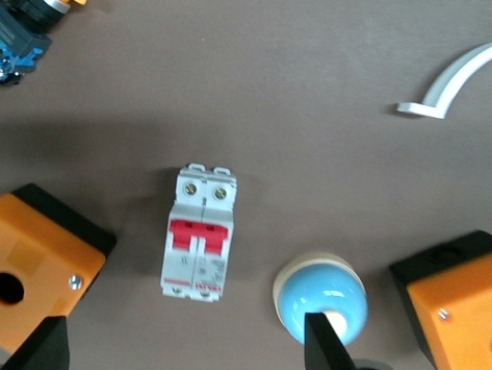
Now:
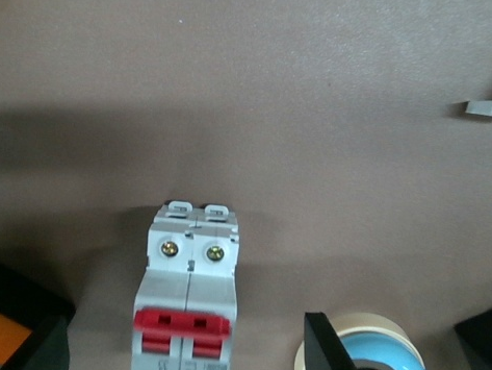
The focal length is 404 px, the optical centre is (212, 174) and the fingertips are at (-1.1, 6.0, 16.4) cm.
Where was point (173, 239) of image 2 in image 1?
[193, 182]
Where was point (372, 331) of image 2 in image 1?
[329, 263]
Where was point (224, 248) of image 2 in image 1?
[226, 190]
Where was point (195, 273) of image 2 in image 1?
[206, 207]
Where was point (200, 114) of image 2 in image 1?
[213, 104]
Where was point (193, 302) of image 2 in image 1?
[206, 218]
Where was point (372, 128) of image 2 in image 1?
[332, 119]
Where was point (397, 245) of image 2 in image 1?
[349, 203]
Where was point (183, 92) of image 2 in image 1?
[202, 88]
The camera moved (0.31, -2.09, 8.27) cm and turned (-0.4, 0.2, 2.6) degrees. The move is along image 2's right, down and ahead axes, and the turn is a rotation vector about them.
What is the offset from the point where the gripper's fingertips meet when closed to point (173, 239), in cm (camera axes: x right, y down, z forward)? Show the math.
Same point in image 1: (193, 182)
Lens distortion: small
Without the rotation = (193, 182) rotated by (0.4, -0.2, -2.6) degrees = (192, 180)
Disparity in y = 180 - 239 = -59 px
Pixels from centre = 180 - 174 = 6 px
Depth = (focal length * move down - pixels from centre * move ahead) / disparity = (404 * (-2.09) - 6 * 8.27) / (-59) = (-844.36 - 49.62) / (-59) = -893.98 / (-59) = 15.2 cm
Right of the camera = (x - centre x) * depth / focal length = (173 - 212) * 15.2 / 404 = -1.5 cm
Down from the camera = (y - centre y) * depth / focal length = (239 - 174) * 15.2 / 404 = 2.4 cm
From the fingertips = (right, down, depth) - fingertips = (-1.5, 2.4, 15.2) - (-1.1, 6.0, 16.4) = (-0.4, -3.6, -1.2) cm
Between the fingers? no
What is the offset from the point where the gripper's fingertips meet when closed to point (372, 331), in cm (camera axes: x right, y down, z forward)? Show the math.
Same point in image 1: (329, 263)
Lens distortion: small
Without the rotation = (329, 263) rotated by (0.4, -0.2, -2.6) degrees = (331, 255)
Disparity in y = 255 - 331 = -76 px
Pixels from centre = 255 - 174 = 81 px
Depth = (focal length * move down - pixels from centre * move ahead) / disparity = (404 * (-2.09) - 81 * 8.27) / (-76) = (-844.36 - 669.87) / (-76) = -1514.23 / (-76) = 19.9 cm
Right of the camera = (x - centre x) * depth / focal length = (372 - 212) * 19.9 / 404 = 7.9 cm
Down from the camera = (y - centre y) * depth / focal length = (331 - 174) * 19.9 / 404 = 7.7 cm
From the fingertips = (right, down, depth) - fingertips = (7.9, 7.7, 19.9) - (-1.1, 6.0, 16.4) = (9.0, 1.7, 3.5) cm
Between the fingers? no
